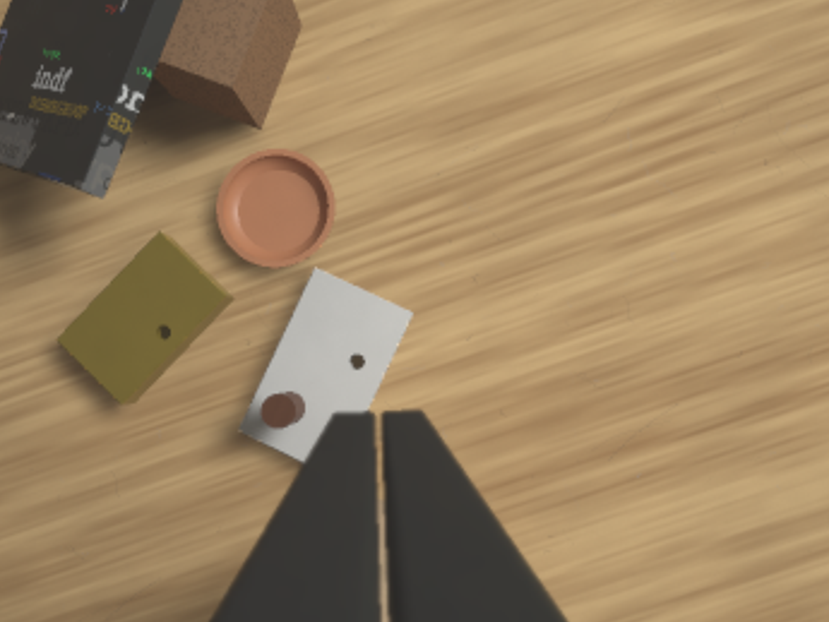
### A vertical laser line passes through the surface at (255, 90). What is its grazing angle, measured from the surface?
0 deg

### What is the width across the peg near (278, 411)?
1.4 cm

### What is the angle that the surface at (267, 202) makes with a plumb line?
90 deg

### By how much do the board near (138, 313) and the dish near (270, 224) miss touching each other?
1.6 cm

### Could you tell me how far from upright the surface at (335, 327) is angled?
90 deg

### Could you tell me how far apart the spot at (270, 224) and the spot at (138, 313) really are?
7.0 cm

